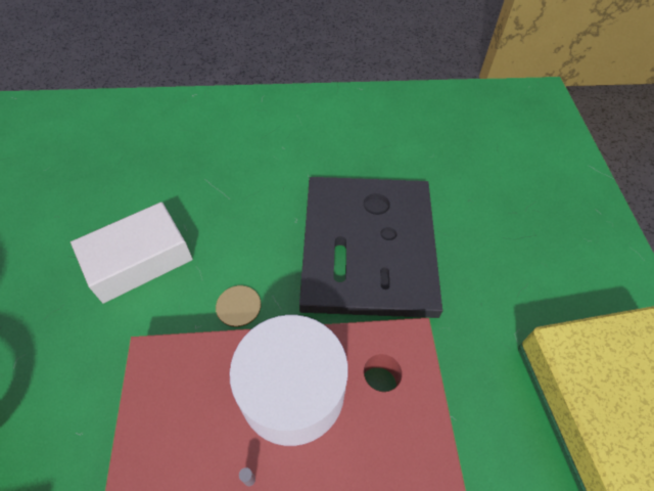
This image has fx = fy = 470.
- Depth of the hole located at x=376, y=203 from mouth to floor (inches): 0.2
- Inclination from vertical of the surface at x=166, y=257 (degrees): 1
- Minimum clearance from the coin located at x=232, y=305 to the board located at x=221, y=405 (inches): 0.4
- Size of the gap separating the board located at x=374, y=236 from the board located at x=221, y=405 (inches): 0.4
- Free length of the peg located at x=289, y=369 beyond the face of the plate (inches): 1.2
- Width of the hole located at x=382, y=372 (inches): 0.7
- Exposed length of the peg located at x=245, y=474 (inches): 0.6
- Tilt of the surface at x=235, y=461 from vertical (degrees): 90
